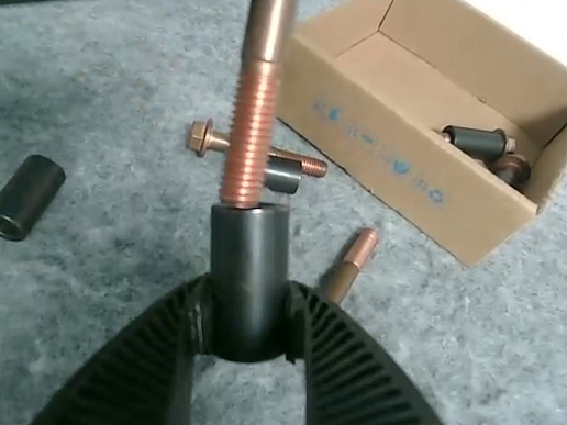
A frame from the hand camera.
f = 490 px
**farther from camera: pixel 453,63 or pixel 43,18?
[A] pixel 43,18 [B] pixel 453,63**
[B] pixel 453,63

**I want to know how far pixel 475,357 is from the camera.
[A] 52 millimetres [B] 108 millimetres [C] 25 millimetres [D] 227 millimetres**
[D] 227 millimetres

**Please report the distance between the lens and the loose black sleeve located at 22,197.
[A] 198 millimetres [B] 344 millimetres [C] 114 millimetres [D] 66 millimetres**
[A] 198 millimetres

**Is the short sleeve located at 280,174 farther from the camera than the upright sleeve located at 248,261, or is it the other way around?
[A] the short sleeve [B] the upright sleeve**
[A] the short sleeve

**Identify whichever of pixel 203,89 and pixel 492,309 lies farther from the camera.
[A] pixel 203,89 [B] pixel 492,309**
[A] pixel 203,89

**Pixel 444,148 is how far from the camera?
[A] 834 millimetres [B] 228 millimetres [C] 436 millimetres**
[B] 228 millimetres

**Along the viewing direction, how far away is pixel 46,284?
[A] 193 millimetres [B] 110 millimetres**
[A] 193 millimetres

**What is the distance between the short sleeve located at 280,174 and pixel 203,89, measured point to point?
[A] 81 millimetres [B] 18 millimetres [C] 8 millimetres [D] 38 millimetres**
[A] 81 millimetres

